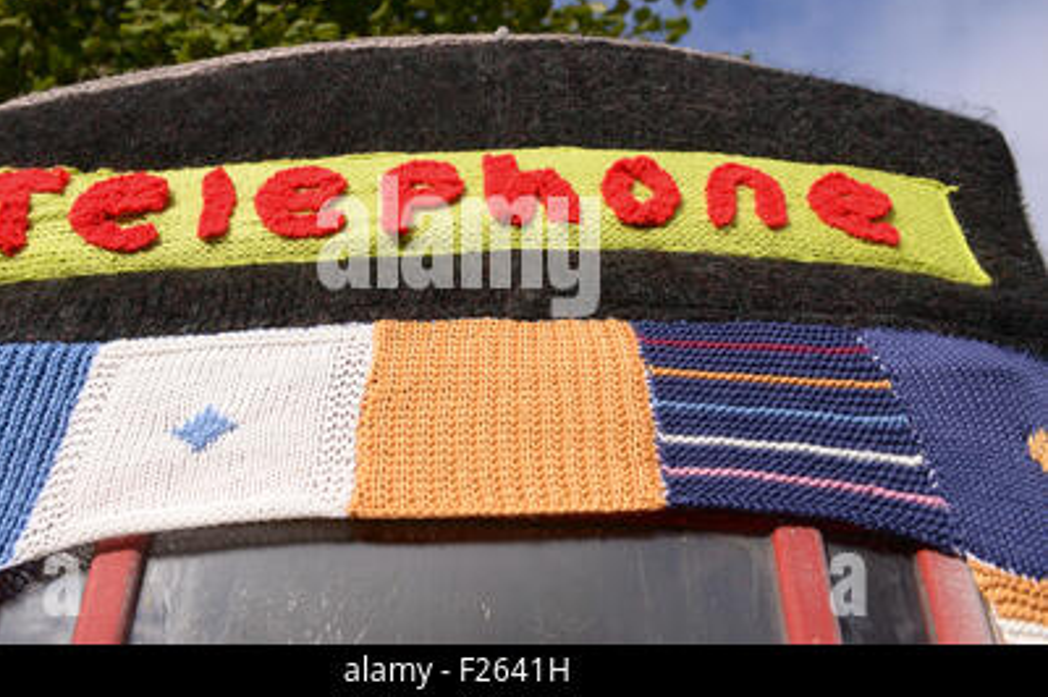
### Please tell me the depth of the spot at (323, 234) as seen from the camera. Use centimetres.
The camera is 83.5 cm from the spot at (323, 234).

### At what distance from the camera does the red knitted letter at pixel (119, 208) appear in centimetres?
The red knitted letter at pixel (119, 208) sits about 85.3 cm away.

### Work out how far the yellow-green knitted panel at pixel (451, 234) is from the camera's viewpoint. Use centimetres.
It's roughly 83.5 cm from the lens.

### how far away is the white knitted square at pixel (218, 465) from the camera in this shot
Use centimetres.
Roughly 72.8 cm.

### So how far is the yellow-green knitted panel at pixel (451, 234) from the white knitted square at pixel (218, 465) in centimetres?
Around 22.4 cm, point to point.

